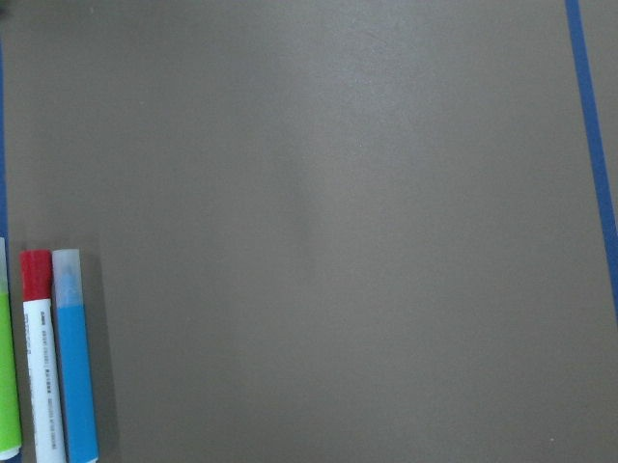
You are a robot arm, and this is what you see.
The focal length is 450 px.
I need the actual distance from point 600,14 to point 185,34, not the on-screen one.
29.6cm
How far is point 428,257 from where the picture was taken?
29.7cm
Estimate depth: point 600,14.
32.0cm
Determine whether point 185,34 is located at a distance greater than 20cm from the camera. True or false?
true
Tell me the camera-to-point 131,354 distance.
28.3cm
